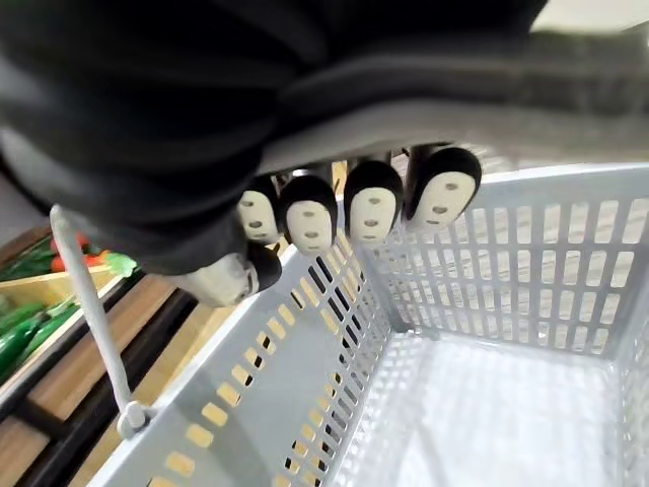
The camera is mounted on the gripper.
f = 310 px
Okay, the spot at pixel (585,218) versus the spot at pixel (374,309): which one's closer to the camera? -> The spot at pixel (585,218).
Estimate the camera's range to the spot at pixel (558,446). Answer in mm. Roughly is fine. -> 244 millimetres.
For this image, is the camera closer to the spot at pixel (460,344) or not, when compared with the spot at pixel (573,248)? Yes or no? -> No.
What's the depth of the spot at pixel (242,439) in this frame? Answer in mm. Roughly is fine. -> 199 millimetres.
